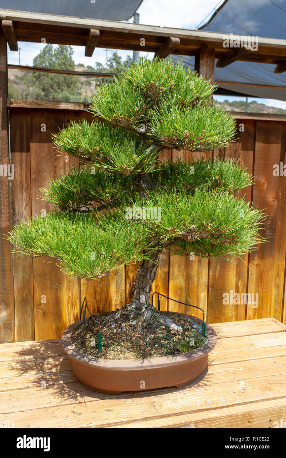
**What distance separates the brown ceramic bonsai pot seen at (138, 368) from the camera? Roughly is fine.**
156 centimetres

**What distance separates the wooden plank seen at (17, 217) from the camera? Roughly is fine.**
202 centimetres

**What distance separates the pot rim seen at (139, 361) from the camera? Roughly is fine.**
158 centimetres

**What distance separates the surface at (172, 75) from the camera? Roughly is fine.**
155 centimetres

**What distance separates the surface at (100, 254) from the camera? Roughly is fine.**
143 centimetres

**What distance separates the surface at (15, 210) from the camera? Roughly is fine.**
201 centimetres

